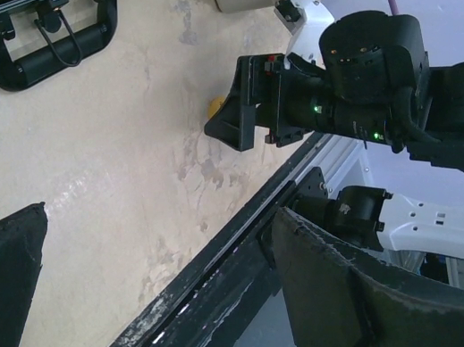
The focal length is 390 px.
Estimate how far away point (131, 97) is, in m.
0.421
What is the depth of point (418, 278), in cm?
8.2
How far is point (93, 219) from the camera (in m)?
0.391
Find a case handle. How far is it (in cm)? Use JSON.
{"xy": [17, 75], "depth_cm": 31.6}
